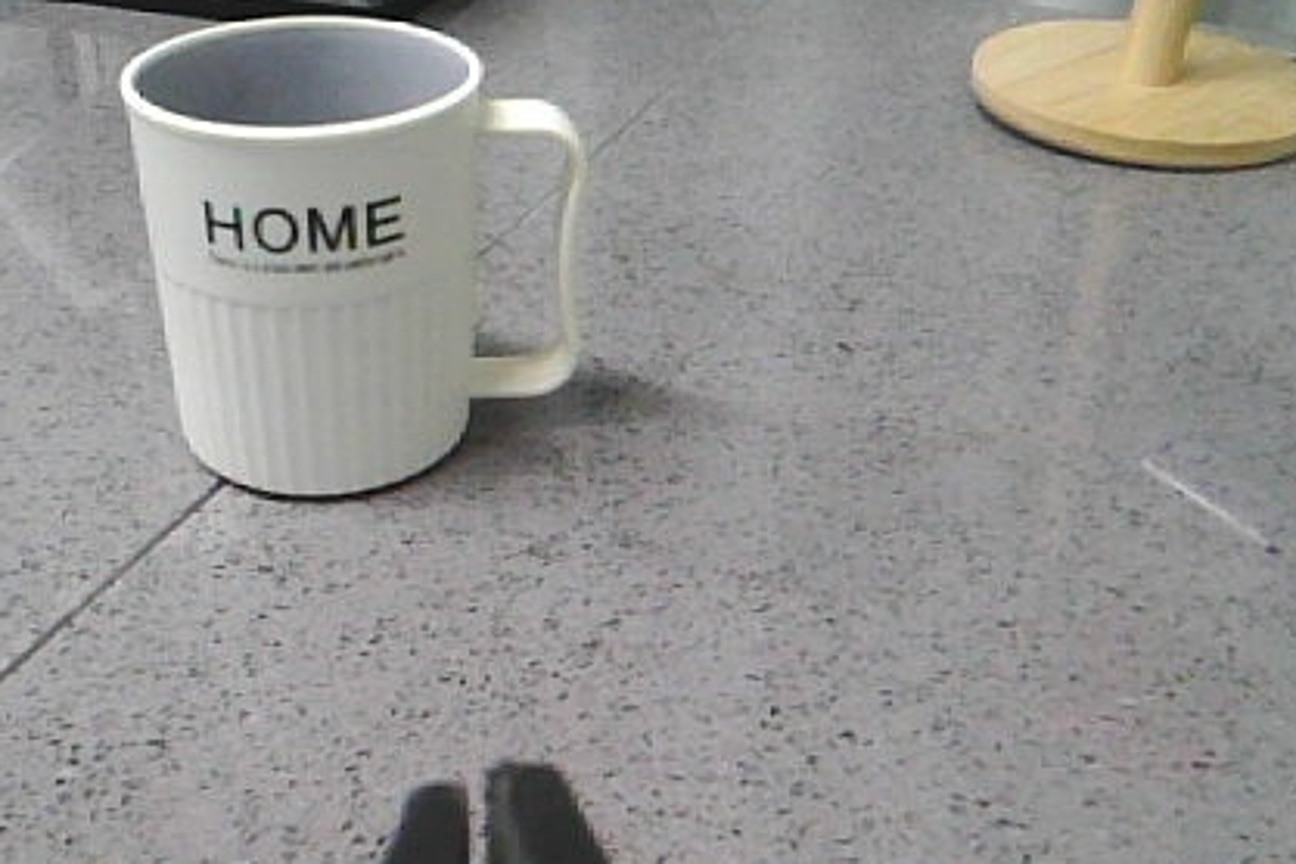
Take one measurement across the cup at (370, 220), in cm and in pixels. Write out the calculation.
Physical size ≈ 11.5 cm
Opposite edges: (335, 15), (415, 475)
Size in pixels = √((415 - 335)² + (475 - 15)²) = 467 px
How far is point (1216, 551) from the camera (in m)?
0.358
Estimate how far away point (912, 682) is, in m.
0.321
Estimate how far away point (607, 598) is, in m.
0.346
